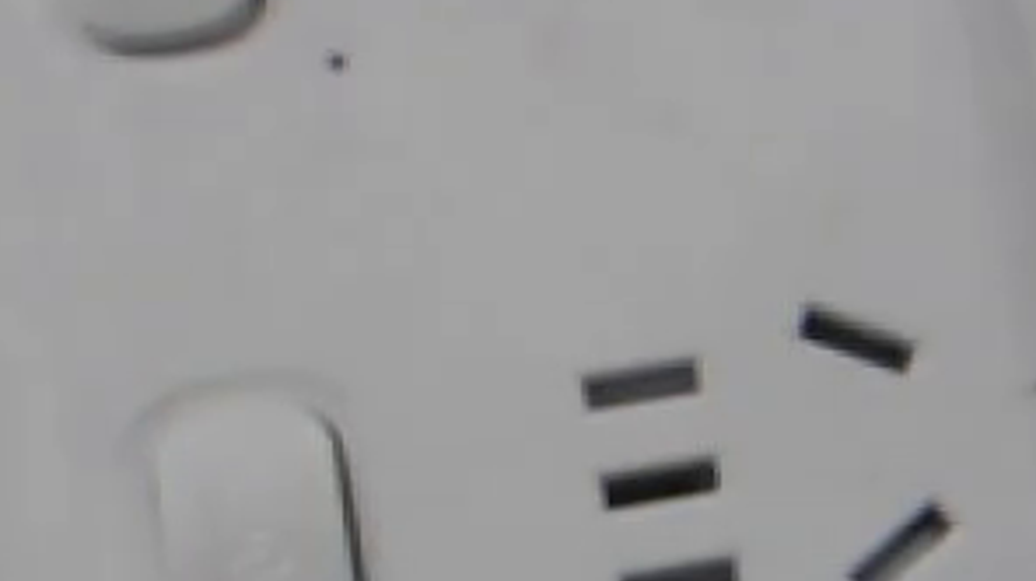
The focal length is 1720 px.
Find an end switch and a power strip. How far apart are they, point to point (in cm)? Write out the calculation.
End switch: pixel (264, 551), depth ≈ 10.2 cm
Power strip: pixel (582, 330), depth ≈ 10.7 cm
Offset across the image ≈ 2.3 cm
Depth offset = 10.7 − 10.2 = 0.5 cm
Straight-line distance = √(offset across the image² + depth offset²) = √(2.3² + 0.5²) = 2.4 cm
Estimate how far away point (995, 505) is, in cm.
10.7
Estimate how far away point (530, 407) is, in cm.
10.5
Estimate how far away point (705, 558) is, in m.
0.105
